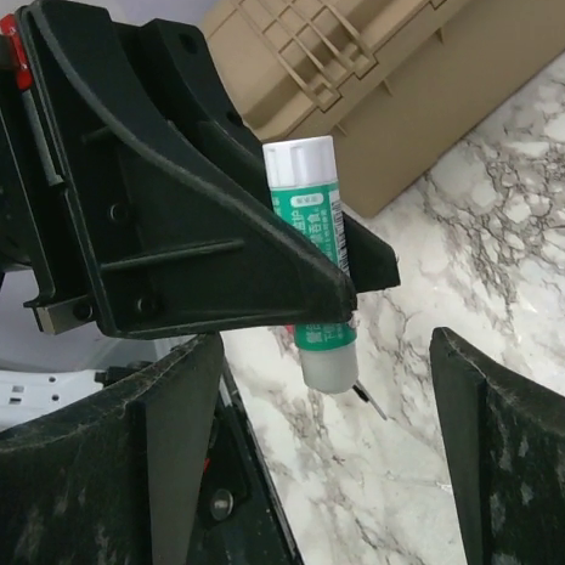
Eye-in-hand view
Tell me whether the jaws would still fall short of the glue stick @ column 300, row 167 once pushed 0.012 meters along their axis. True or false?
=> True
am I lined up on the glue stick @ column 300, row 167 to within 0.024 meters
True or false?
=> False
